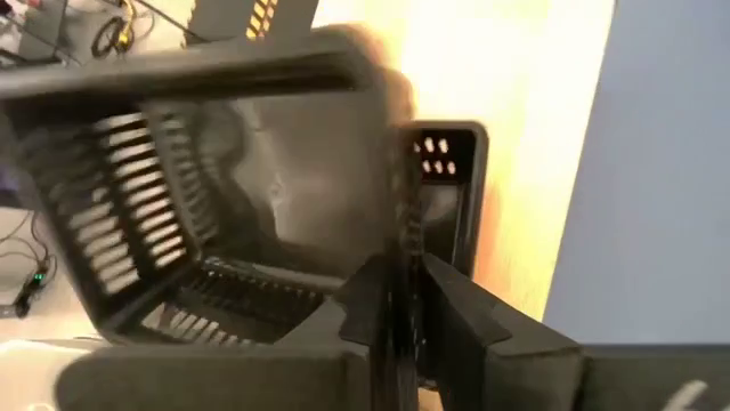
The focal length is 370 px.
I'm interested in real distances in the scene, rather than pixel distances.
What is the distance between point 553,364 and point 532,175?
0.593ft

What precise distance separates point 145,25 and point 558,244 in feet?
8.236

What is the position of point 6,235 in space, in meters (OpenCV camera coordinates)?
(-2.194, 0.158, 2.218)

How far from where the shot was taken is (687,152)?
29.7 cm

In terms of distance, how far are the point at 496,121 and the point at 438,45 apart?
0.066m

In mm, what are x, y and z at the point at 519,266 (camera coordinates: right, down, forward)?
(81, 30, 196)

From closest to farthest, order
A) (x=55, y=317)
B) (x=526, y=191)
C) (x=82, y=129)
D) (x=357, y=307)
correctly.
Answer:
(x=357, y=307) < (x=82, y=129) < (x=526, y=191) < (x=55, y=317)

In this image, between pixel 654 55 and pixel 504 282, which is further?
pixel 654 55

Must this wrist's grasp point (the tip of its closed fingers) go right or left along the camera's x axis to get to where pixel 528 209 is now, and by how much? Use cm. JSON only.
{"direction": "right", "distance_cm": 7.7}

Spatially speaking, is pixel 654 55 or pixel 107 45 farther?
pixel 107 45

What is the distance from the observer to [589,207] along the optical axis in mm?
317

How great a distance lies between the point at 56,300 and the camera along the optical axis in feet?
6.523

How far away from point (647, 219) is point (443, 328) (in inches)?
12.06

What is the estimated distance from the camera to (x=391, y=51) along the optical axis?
25.0 cm

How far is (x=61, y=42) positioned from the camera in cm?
227.0

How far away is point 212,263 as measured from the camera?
190 mm

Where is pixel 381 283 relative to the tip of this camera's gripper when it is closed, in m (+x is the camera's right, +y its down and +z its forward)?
(-0.007, -0.002, -0.025)

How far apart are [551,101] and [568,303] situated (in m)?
0.187

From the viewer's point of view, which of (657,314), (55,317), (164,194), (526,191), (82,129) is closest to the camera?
(82,129)

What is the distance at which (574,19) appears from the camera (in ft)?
0.684

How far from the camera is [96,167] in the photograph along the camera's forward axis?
0.153m

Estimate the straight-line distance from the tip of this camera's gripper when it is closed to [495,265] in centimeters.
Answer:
10.9

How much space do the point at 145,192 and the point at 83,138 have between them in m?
0.032

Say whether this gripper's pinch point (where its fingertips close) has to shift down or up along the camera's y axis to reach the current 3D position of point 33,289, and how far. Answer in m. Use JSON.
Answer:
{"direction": "down", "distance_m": 0.431}

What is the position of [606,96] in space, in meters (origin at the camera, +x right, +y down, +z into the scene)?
(0.213, -0.101, 0.327)

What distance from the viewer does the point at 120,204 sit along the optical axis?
0.163 metres

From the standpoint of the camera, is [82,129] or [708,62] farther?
[708,62]
